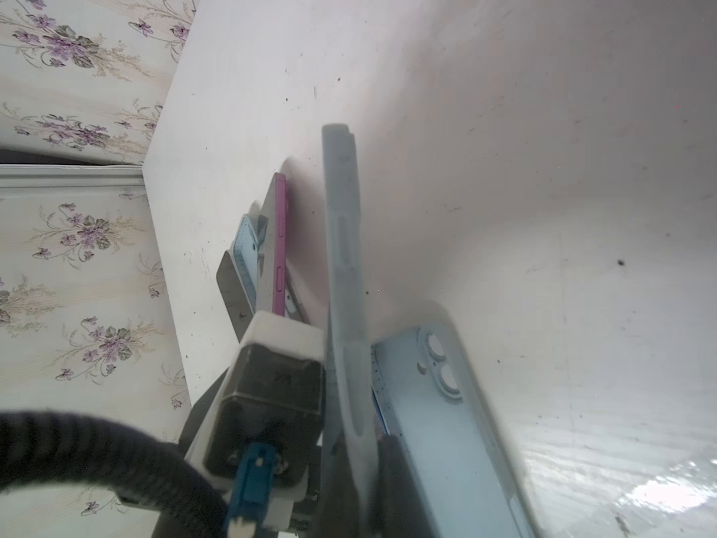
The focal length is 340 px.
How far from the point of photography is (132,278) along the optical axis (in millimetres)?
741

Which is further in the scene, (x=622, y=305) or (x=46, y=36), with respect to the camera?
(x=46, y=36)

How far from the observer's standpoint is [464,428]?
187mm

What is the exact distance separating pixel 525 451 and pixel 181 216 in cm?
55.9

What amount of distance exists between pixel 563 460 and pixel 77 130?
0.812m

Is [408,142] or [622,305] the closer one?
[622,305]

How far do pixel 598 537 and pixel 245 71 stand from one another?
0.388m

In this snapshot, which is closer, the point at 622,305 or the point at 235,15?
the point at 622,305

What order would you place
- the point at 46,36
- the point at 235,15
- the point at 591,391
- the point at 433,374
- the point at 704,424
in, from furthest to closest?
the point at 46,36 → the point at 235,15 → the point at 433,374 → the point at 591,391 → the point at 704,424

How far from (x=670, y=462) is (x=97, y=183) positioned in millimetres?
907

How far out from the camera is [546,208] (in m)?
0.138

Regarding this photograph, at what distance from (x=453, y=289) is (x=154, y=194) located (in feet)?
2.252

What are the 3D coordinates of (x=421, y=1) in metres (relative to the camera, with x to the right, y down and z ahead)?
(0.032, -0.125, 0.165)

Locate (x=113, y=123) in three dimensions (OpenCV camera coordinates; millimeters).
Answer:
(-430, -241, 599)

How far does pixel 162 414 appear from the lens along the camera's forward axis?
73.6 cm

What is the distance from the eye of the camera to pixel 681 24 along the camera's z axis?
0.099m

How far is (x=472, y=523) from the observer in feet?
0.636

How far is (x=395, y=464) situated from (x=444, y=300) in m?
0.114

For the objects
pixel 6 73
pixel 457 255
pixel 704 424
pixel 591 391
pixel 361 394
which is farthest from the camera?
pixel 6 73

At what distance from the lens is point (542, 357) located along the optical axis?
14.9 centimetres

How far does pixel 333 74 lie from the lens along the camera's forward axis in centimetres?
22.3

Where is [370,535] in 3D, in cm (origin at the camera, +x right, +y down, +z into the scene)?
(0.2, 4.9, 6.8)

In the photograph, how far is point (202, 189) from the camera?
45.4cm
